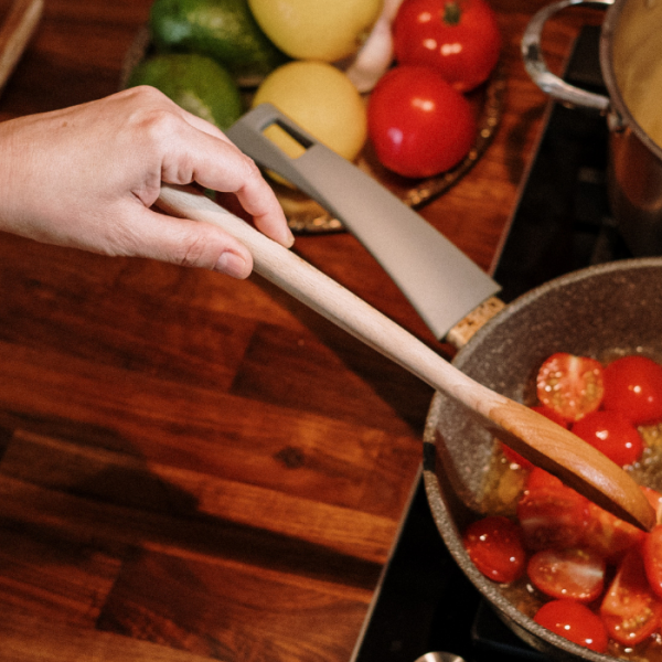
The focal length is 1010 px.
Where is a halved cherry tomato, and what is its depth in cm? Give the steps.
Location: (551, 513)
Opposite edges: (533, 468), (565, 546)
Span in the image = sqrt((565 - 533)**2 + (546 - 468)**2) = 84 px
True span ~ 4.1 cm
Distance = focal length * true span / span in the image = 1010 * 4.1 / 84 = 49.3 cm
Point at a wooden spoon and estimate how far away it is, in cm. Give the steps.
Location: (431, 366)
Opposite edges: (167, 185), (652, 516)
Span in the image = sqrt((652 - 167)**2 + (516 - 185)**2) = 587 px
True span ~ 25.6 cm
Distance = focal length * true span / span in the image = 1010 * 25.6 / 587 = 44.0 cm
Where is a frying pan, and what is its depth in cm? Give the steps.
Location: (489, 350)
Opposite edges: (268, 107), (608, 659)
Span in the image = sqrt((608 - 268)**2 + (659 - 107)**2) = 648 px
True span ~ 33.1 cm
Distance = focal length * true span / span in the image = 1010 * 33.1 / 648 = 51.6 cm
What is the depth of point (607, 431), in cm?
50.1
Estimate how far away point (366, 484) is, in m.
0.541
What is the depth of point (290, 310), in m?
0.599
